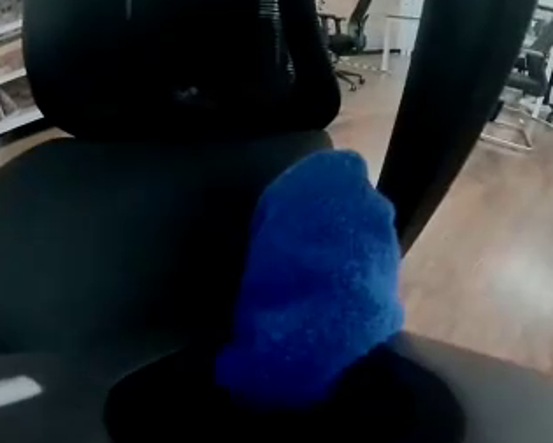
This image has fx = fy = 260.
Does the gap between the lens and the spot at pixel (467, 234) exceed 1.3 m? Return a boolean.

false

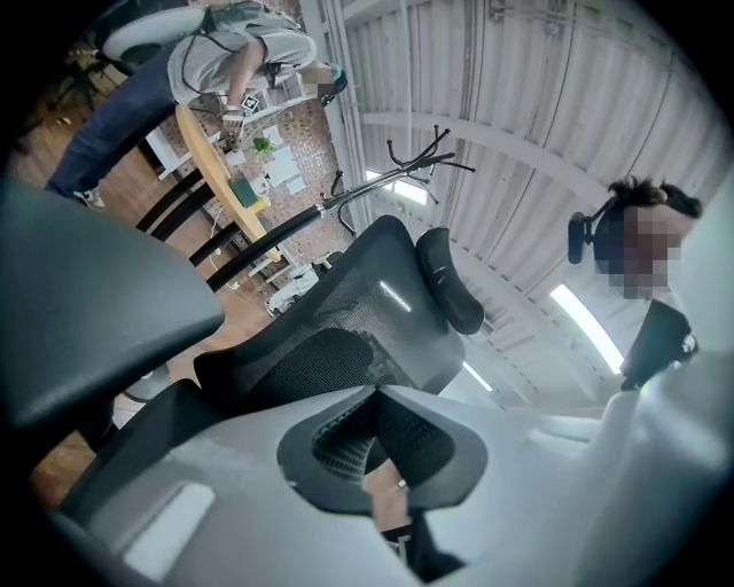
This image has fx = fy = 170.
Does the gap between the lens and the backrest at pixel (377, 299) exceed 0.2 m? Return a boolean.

true

